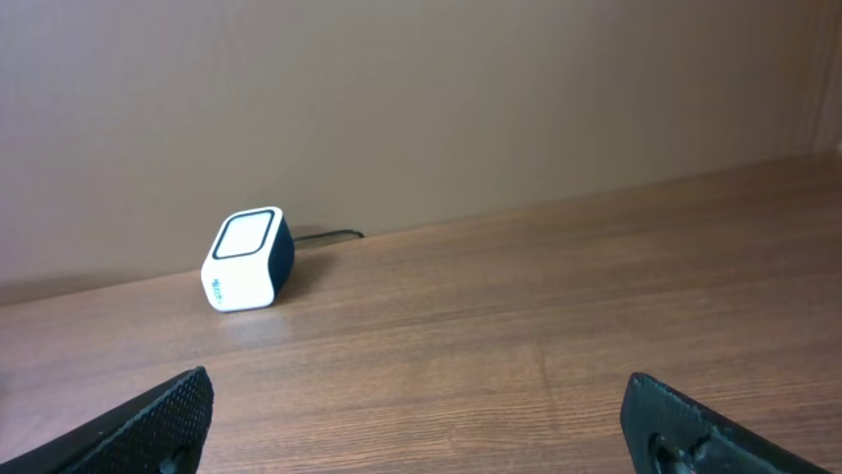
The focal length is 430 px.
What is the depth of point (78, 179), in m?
0.623
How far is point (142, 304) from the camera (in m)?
0.609
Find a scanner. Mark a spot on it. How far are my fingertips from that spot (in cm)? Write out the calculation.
Where the fingertips would meet: pixel (416, 392), depth ≈ 9.5 cm
Scanner: pixel (246, 258), depth ≈ 51.2 cm
Forward = object depth - fingertip depth = 51.2 - 9.5 = 41.7 cm
Right of the fingertips ≈ -20.4 cm
Down from the fingertips ≈ -0.7 cm
Distance = sqrt(forward^2 + right^2 + down^2) = sqrt(41.7^2 + (-20.4)^2 + (-0.7)^2) = 46.4 cm
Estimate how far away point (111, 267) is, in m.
0.690
